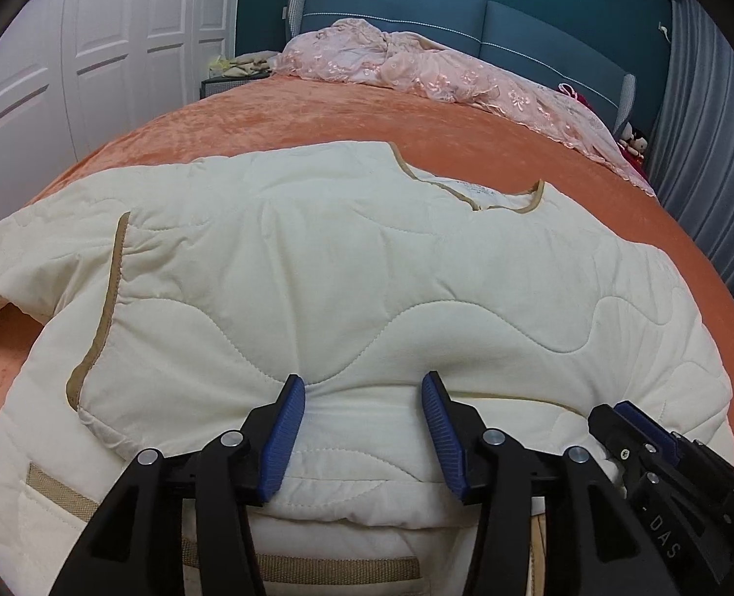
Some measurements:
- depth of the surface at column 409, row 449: 9.2 centimetres.
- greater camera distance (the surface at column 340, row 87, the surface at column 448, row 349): The surface at column 340, row 87.
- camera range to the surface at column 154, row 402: 8.4 centimetres.
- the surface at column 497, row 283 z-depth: 13.6 centimetres.
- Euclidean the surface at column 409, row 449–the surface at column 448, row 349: 4.6 centimetres.
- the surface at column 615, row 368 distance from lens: 12.2 centimetres.
